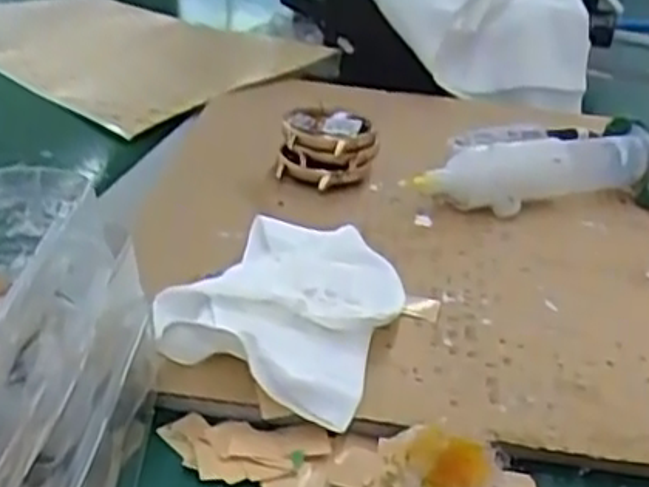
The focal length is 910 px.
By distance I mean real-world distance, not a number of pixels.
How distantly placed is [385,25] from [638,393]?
0.36 metres

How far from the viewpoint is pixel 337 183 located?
1.401 ft

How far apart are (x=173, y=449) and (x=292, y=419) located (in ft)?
0.12

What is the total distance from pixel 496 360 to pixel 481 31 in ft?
1.00

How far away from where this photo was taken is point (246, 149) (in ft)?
1.54

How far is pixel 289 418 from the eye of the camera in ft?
0.92

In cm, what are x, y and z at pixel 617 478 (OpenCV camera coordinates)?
(9.2, 7.4, 28.2)

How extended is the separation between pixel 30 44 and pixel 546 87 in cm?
46.7

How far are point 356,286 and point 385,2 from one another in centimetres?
32.0

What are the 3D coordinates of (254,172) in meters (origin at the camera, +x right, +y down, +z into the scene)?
(-0.034, -0.035, 0.450)

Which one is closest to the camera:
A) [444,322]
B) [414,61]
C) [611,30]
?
[444,322]

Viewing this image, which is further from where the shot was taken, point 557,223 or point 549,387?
point 557,223

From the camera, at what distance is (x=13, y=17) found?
0.83m

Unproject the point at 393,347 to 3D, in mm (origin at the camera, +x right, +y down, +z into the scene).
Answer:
(24, 36, 318)

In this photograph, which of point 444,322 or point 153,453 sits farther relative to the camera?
point 444,322

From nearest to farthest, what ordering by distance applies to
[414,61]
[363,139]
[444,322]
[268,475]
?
1. [268,475]
2. [444,322]
3. [363,139]
4. [414,61]

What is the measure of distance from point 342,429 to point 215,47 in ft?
1.59

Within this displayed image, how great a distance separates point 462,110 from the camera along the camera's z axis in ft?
1.93

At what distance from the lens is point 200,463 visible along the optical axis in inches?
10.55

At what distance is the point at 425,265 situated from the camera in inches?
14.90

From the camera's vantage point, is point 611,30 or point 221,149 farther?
point 611,30

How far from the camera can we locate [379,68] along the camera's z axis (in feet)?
2.03

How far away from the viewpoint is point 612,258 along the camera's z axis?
40.1cm
